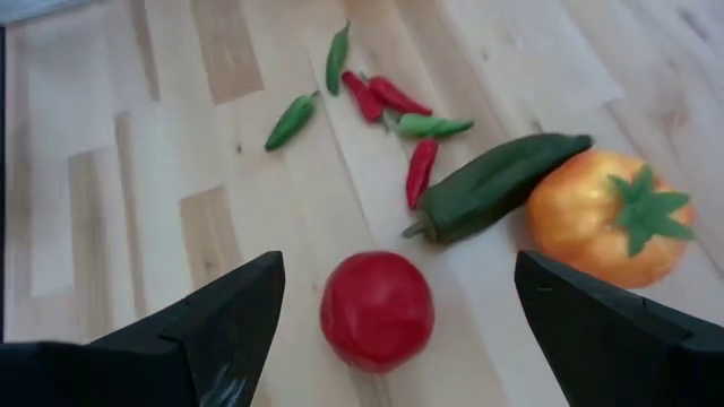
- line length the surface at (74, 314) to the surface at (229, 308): 27.4 centimeters
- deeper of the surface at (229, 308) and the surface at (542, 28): the surface at (542, 28)
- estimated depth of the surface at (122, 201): 29.0 centimeters
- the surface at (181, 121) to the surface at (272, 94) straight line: 8.1 centimeters
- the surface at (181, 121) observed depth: 31.0 centimeters
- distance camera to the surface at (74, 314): 26.4 centimeters
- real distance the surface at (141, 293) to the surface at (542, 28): 38.0 centimeters
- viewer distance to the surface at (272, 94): 31.0 centimeters
